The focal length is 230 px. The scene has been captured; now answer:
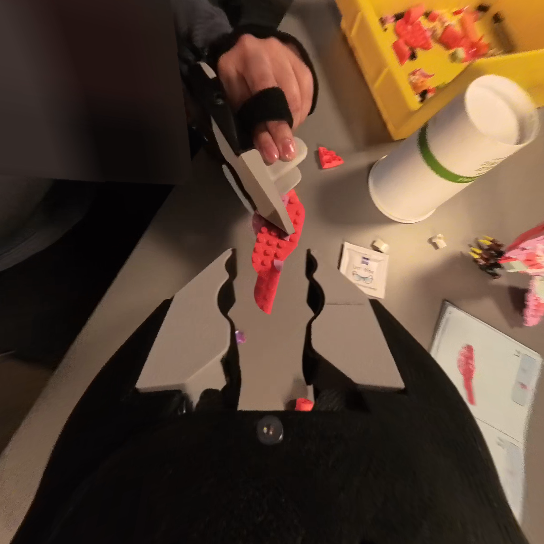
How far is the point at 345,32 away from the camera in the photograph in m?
0.31

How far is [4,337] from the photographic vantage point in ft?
0.92

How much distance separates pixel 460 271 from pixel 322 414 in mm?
302

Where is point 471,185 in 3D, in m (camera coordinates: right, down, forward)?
(0.257, -0.111, 0.293)

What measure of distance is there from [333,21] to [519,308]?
1.447 feet

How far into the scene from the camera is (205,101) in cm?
15.5

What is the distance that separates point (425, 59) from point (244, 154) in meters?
0.36

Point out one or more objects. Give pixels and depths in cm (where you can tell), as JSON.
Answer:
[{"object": "wipe packet", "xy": [363, 272], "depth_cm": 24.9}, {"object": "grey table", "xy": [176, 265], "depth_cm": 22.5}, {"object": "wing", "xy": [273, 256], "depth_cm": 17.1}, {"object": "pink model", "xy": [527, 265], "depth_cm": 23.1}, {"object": "red wedge plate", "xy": [329, 157], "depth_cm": 26.5}, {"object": "green band", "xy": [435, 161]}]

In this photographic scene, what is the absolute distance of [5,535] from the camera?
0.17 m

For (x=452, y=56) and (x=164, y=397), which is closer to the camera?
(x=164, y=397)

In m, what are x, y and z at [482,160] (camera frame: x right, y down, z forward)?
(0.165, -0.088, 0.179)

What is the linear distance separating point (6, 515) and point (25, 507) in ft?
0.04

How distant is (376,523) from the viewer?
3.8 cm

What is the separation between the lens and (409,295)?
254 mm

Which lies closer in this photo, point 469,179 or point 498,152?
point 498,152

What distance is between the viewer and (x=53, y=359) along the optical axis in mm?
293

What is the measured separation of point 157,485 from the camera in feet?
0.14
